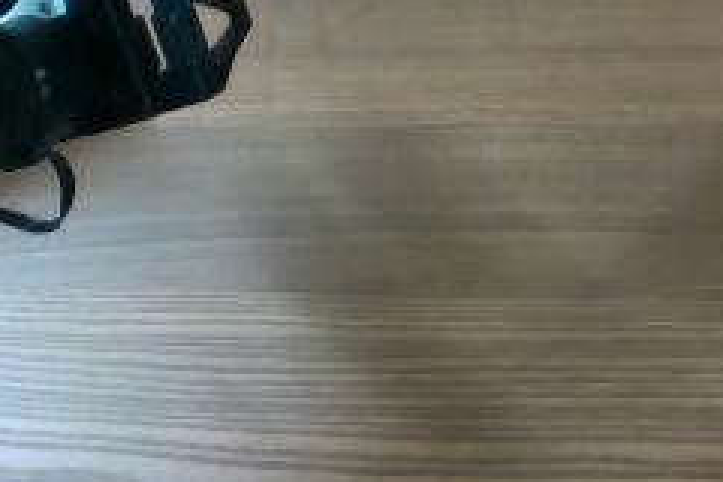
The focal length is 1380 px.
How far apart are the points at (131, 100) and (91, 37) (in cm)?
3.4
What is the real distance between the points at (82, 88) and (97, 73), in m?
0.011
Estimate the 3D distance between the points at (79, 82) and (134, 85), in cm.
2.5
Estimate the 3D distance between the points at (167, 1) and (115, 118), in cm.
6.0
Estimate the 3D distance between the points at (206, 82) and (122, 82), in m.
0.038
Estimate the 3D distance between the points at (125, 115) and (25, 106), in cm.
5.1
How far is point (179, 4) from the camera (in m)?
0.640
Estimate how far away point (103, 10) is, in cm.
62.6
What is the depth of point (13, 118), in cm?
59.7
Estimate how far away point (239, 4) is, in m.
0.705
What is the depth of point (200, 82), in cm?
64.1
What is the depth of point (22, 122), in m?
0.601
